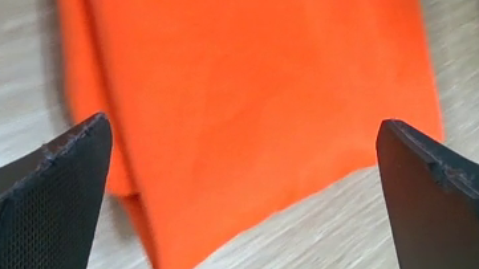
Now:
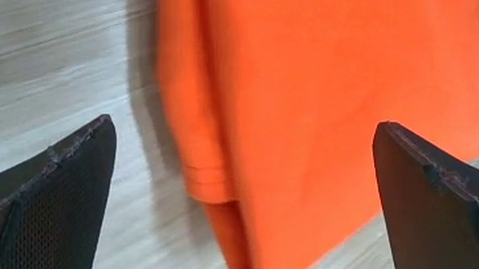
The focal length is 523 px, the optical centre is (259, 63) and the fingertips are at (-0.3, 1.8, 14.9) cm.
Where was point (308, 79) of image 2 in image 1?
[192, 90]
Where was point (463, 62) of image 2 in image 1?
[364, 73]
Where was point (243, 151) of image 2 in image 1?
[137, 150]
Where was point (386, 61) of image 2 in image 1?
[273, 73]
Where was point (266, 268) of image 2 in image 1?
[165, 249]
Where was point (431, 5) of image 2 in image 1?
[321, 25]
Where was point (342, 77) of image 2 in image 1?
[226, 87]
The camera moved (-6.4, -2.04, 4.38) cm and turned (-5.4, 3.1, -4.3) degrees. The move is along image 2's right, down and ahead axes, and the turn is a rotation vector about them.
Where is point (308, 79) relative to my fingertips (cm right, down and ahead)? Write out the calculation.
In image 1: (192, 90)
Lens distortion: small
Corrected for the turn = (192, 90) rotated by (5.4, -3.1, 4.3) degrees = (163, 35)
Parallax in x = 163 - 308 = -145 px
Pixels from centre = 163 - 259 = -96 px
Depth = (focal length * move right - pixels from centre * move ahead) / parallax = (523 * (-6.4) - (-96) * 4.38) / (-145) = (-3347.2 - (-420.48)) / (-145) = -2926.72 / (-145) = 20.2 cm
Right of the camera = (x - centre x) * depth / focal length = (308 - 259) * 20.2 / 523 = 1.9 cm
Down from the camera = (y - centre y) * depth / focal length = (79 - 63) * 20.2 / 523 = 0.6 cm
Offset = (right, down, depth) - fingertips = (1.9, 0.6, 20.2) - (-0.3, 1.8, 14.9) = (2.2, -1.2, 5.3) cm
Between the fingers? no
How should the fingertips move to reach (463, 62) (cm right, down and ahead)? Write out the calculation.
In image 1: (364, 73)
Lens distortion: small
Corrected for the turn = (364, 73) rotated by (5.4, -3.1, 4.3) degrees = (336, 31)
Parallax in x = 336 - 463 = -127 px
Pixels from centre = 336 - 259 = 77 px
Depth = (focal length * move right - pixels from centre * move ahead) / parallax = (523 * (-6.4) - 77 * 4.38) / (-127) = (-3347.2 - 337.26) / (-127) = -3684.46 / (-127) = 29.0 cm
Right of the camera = (x - centre x) * depth / focal length = (463 - 259) * 29.0 / 523 = 11.3 cm
Down from the camera = (y - centre y) * depth / focal length = (62 - 63) * 29.0 / 523 = -0.1 cm
Offset = (right, down, depth) - fingertips = (11.3, -0.1, 29.0) - (-0.3, 1.8, 14.9) = (11.6, -1.9, 14.1) cm
Between the fingers? no
